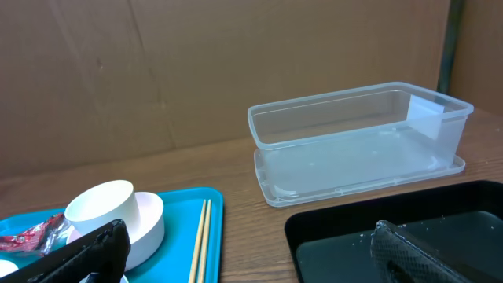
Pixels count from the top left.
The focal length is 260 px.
Shift the hand to face the teal tray at pixel (167, 267): how much over and up or down? Reply in plain English. -> Aligning the claw with the teal tray at pixel (167, 267) in the tool frame takes 10.3 centimetres left and 20.3 centimetres down.
What distance separates the cup at pixel (111, 192) from the camera? Reply in plain English. -> The depth of the cup at pixel (111, 192) is 33.5 centimetres.
How far is the black tray at pixel (451, 215) from where the fingertips are? Reply in plain English. -> The Euclidean distance from the gripper fingertips to the black tray at pixel (451, 215) is 34.8 centimetres.
The cup at pixel (111, 192) right of the gripper? -> no
How far to go forward till I'm level with the teal tray at pixel (167, 267)? Reply in plain English. -> The gripper's remaining advance to be level with the teal tray at pixel (167, 267) is 14.8 centimetres.
